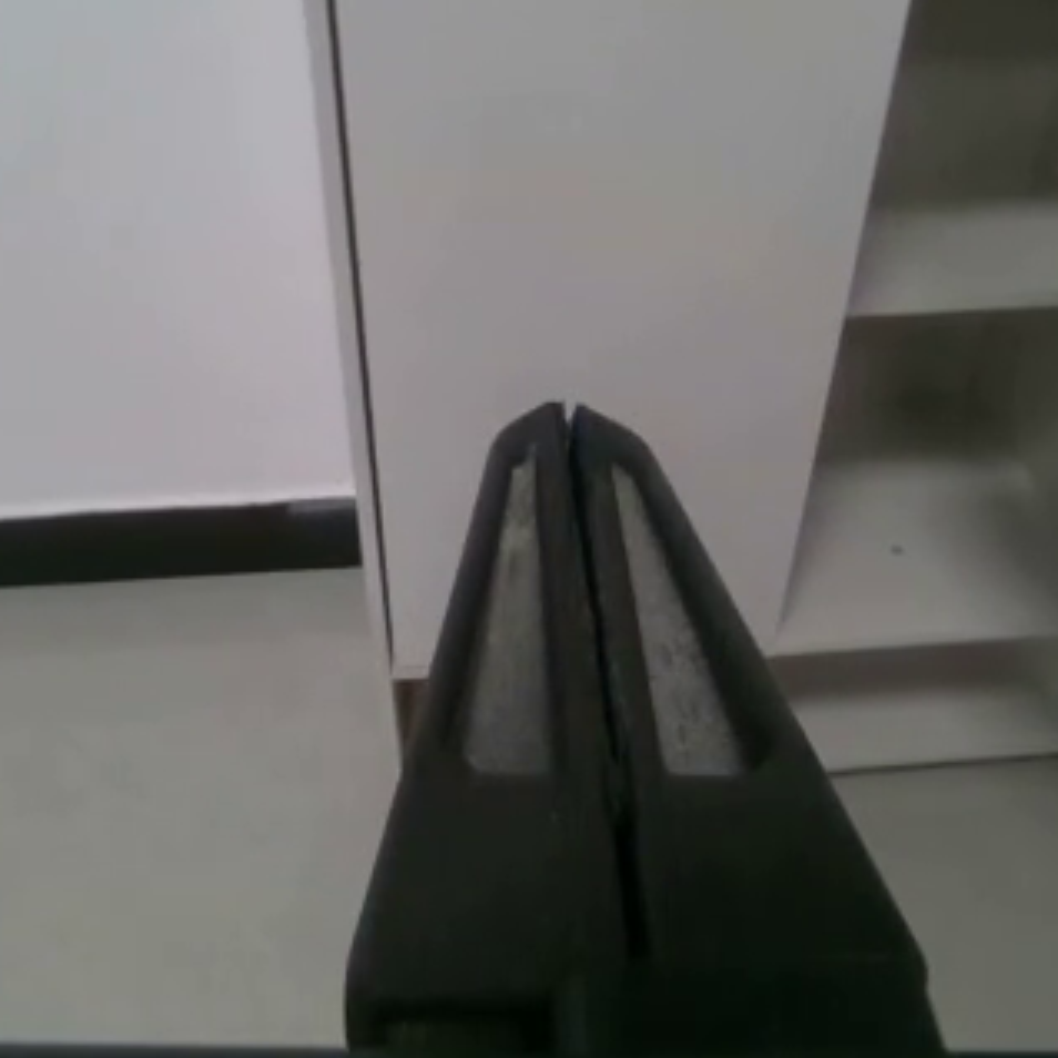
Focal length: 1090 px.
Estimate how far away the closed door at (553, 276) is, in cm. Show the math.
True size ~ 20.4 cm
Opposite edges: (357, 276), (850, 276)
Apparent size = 850 - 357 = 493 px
Distance from the camera = focal length * true size / apparent size = 1090 * 20.4 / 493 = 45.1 cm
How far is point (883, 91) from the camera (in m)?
0.408
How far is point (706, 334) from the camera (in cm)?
46.6
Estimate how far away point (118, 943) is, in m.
0.598
